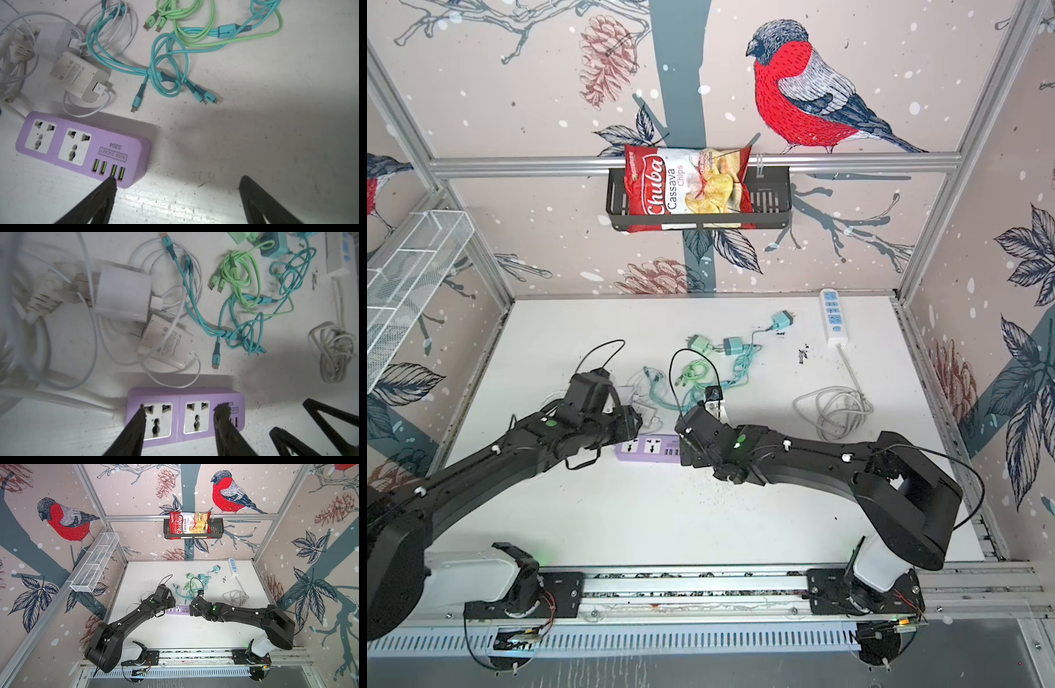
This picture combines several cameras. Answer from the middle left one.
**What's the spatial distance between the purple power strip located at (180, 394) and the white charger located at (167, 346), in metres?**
About 0.055 m.

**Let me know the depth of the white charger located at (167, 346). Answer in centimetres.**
About 15.0 cm.

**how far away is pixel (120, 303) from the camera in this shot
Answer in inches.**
About 5.2 in.

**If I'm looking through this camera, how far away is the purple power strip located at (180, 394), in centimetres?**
About 14.9 cm.

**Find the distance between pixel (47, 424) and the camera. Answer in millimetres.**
About 125 mm.

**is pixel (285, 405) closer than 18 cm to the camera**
No.

